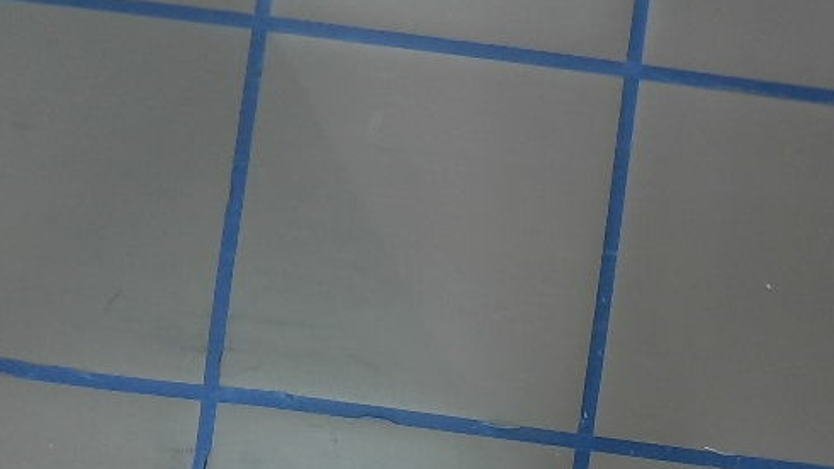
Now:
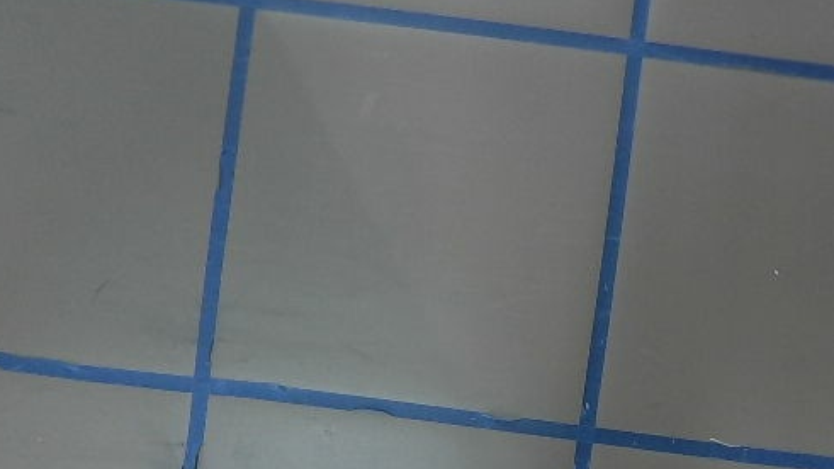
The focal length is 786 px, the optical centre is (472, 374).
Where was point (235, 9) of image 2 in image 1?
[247, 31]
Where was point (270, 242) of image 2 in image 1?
[279, 254]
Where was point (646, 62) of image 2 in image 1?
[642, 83]
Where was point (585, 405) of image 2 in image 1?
[583, 414]
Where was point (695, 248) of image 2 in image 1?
[690, 263]
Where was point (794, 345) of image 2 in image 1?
[785, 357]
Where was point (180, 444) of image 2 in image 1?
[189, 450]
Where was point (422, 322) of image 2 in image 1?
[425, 332]
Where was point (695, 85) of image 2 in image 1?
[690, 106]
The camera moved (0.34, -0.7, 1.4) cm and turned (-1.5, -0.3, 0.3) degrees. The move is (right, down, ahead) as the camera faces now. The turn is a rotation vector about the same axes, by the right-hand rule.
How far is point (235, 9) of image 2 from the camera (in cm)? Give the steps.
In image 1: (247, 31)
Lens distortion: small
Without the rotation = (247, 31) rotated by (1.5, 0.3, -0.3) degrees = (247, 8)
Shift in x = 247 - 235 = 12 px
Pixels from centre = 247 - 472 = -225 px
Depth = (focal length * move right - pixels from centre * move ahead) / shift = (786 * 0.34 - (-225) * 1.4) / 12 = (267.24 - (-315)) / 12 = 582.24 / 12 = 48.5 cm
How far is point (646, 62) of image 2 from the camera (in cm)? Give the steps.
In image 1: (642, 83)
Lens distortion: small
Without the rotation = (642, 83) rotated by (1.5, 0.3, -0.3) degrees = (646, 58)
Shift in y = 58 - 62 = -4 px, too small to triangulate
Depth ~ 48.2 cm
